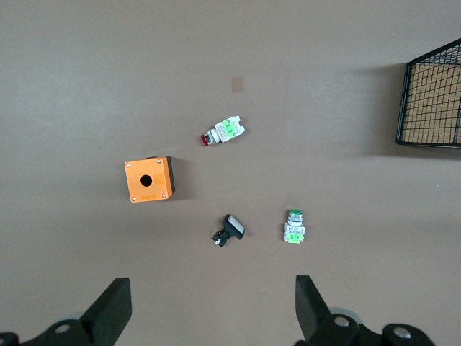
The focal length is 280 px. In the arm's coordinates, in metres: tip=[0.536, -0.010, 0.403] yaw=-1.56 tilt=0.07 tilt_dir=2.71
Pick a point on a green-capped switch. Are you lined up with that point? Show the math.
Green-capped switch: pixel (294, 227)
Spot straight below the gripper: (234, 175)
Error right in the picture: about 0.119 m
Error up in the picture: about -0.102 m
Picture right, in the arm's axes = (cos(yaw), sin(yaw)) = (cos(-1.56), sin(-1.56)) = (0.011, -1.000)
Picture up, in the arm's axes = (-sin(yaw), cos(yaw)) = (1.000, 0.011)
Move = error right * picture right + error up * picture up = 0.119 * (0.011, -1.000) + (-0.102) * (1.000, 0.011) = (-0.101, -0.120) m
Goal = tip + move = (0.536, -0.010) + (-0.101, -0.120) = (0.435, -0.130) m
Distance to move = sqrt((-0.101)^2 + (-0.120)^2) = 0.157 m
Lined up (within 0.02 m)? 0.157 >= 0.02, so no
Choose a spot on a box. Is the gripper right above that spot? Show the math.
Box: pixel (148, 180)
Spot straight below the gripper: (234, 175)
Error right in the picture: about -0.158 m
Error up in the picture: about 0.002 m
Picture right, in the arm's axes = (cos(yaw), sin(yaw)) = (cos(-1.56), sin(-1.56)) = (0.011, -1.000)
Picture up, in the arm's axes = (-sin(yaw), cos(yaw)) = (1.000, 0.011)
Move = error right * picture right + error up * picture up = -0.158 * (0.011, -1.000) + 0.002 * (1.000, 0.011) = (0.000, 0.158) m
Goal = tip + move = (0.536, -0.010) + (0.000, 0.158) = (0.536, 0.148) m
Distance to move = sqrt(0.000^2 + 0.158^2) = 0.158 m
Lined up (within 0.02 m)? 0.158 >= 0.02, so no
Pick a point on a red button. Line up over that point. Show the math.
Red button: pixel (224, 130)
Spot straight below the gripper: (234, 175)
Error right in the picture: about -0.016 m
Error up in the picture: about 0.090 m
Picture right, in the arm's axes = (cos(yaw), sin(yaw)) = (cos(-1.56), sin(-1.56)) = (0.011, -1.000)
Picture up, in the arm's axes = (-sin(yaw), cos(yaw)) = (1.000, 0.011)
Move = error right * picture right + error up * picture up = -0.016 * (0.011, -1.000) + 0.090 * (1.000, 0.011) = (0.090, 0.017) m
Goal = tip + move = (0.536, -0.010) + (0.090, 0.017) = (0.626, 0.007) m
Distance to move = sqrt(0.090^2 + 0.017^2) = 0.092 m
Lined up to begin with (within 0.02 m)? 0.092 >= 0.02, so no
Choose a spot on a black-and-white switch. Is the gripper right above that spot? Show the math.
Black-and-white switch: pixel (230, 229)
Spot straight below the gripper: (234, 175)
Error right in the picture: about -0.009 m
Error up in the picture: about -0.102 m
Picture right, in the arm's axes = (cos(yaw), sin(yaw)) = (cos(-1.56), sin(-1.56)) = (0.011, -1.000)
Picture up, in the arm's axes = (-sin(yaw), cos(yaw)) = (1.000, 0.011)
Move = error right * picture right + error up * picture up = -0.009 * (0.011, -1.000) + (-0.102) * (1.000, 0.011) = (-0.102, 0.008) m
Goal = tip + move = (0.536, -0.010) + (-0.102, 0.008) = (0.434, -0.002) m
Distance to move = sqrt((-0.102)^2 + 0.008^2) = 0.102 m
Lined up (within 0.02 m)? 0.102 >= 0.02, so no
